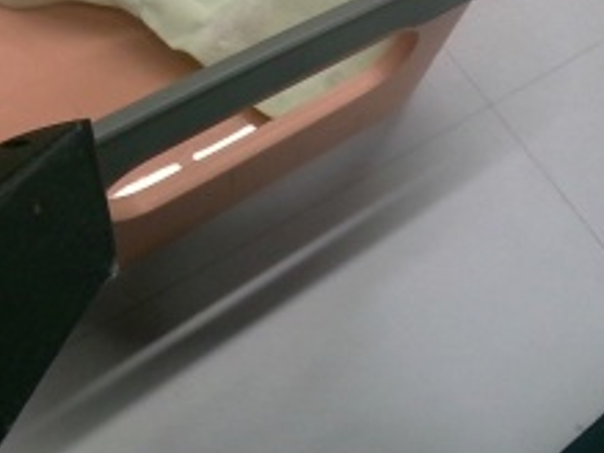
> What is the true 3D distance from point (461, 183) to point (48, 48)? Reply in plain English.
They're about 147 millimeters apart.
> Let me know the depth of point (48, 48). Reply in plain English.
Looks like 205 millimeters.
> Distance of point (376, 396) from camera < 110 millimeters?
no
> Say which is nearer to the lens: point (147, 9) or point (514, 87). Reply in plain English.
Should be point (147, 9).
